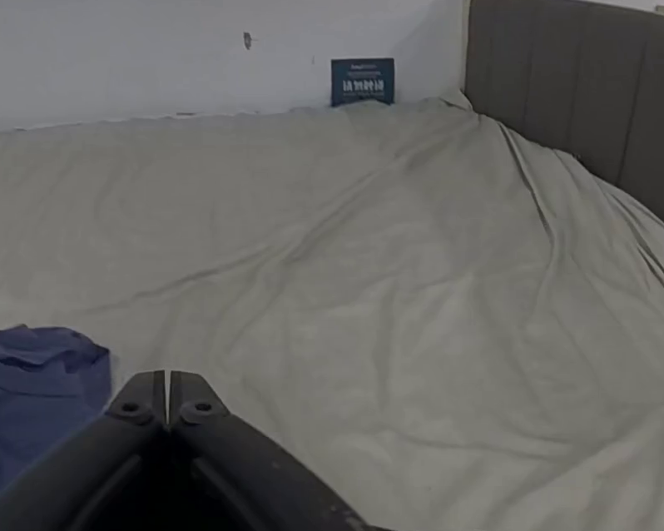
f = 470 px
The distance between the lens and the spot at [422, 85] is 1250 mm.
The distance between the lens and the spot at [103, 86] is 1069 mm.
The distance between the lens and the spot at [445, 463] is 353 mm.
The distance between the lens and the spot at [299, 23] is 1098 mm.
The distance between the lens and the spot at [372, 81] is 1217 mm.
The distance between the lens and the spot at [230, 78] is 1134 mm.
